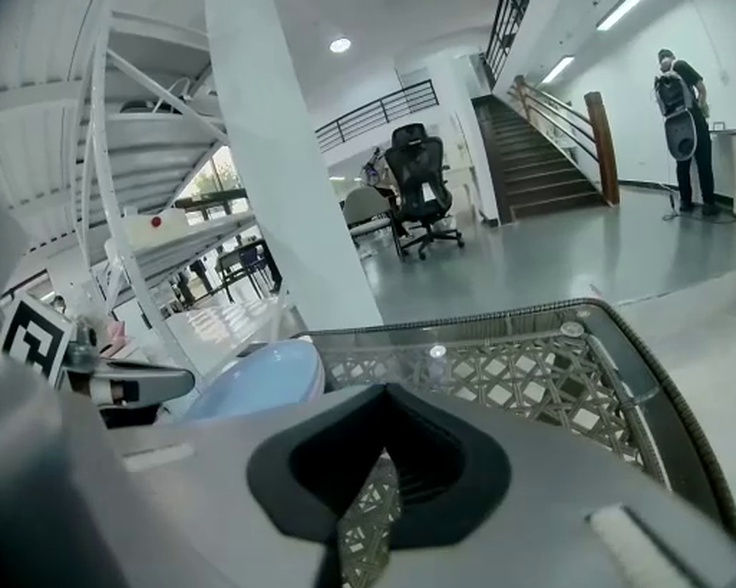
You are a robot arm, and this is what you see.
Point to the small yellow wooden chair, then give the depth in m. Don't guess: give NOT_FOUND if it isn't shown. NOT_FOUND
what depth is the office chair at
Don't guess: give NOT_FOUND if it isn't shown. Approx. 1.69 meters
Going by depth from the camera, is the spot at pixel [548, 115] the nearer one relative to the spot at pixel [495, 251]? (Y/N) N
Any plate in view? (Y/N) Y
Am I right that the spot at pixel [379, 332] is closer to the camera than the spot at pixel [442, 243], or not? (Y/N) Y
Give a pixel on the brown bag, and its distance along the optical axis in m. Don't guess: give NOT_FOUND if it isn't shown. NOT_FOUND
